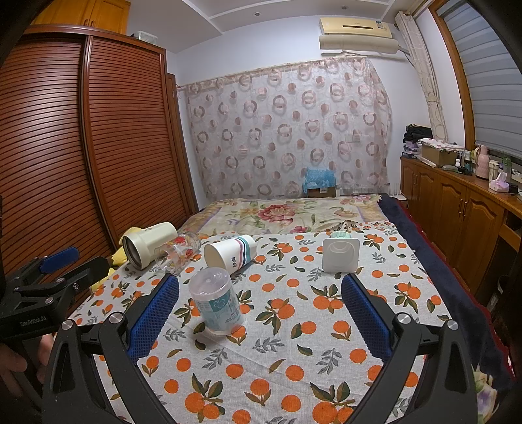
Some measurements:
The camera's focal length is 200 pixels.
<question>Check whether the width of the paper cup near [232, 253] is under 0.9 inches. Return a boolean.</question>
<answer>False</answer>
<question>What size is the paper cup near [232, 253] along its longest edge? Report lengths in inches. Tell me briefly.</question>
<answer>4.0 inches or so.</answer>
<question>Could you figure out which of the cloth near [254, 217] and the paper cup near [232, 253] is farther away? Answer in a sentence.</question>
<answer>The cloth, it's more distant.</answer>
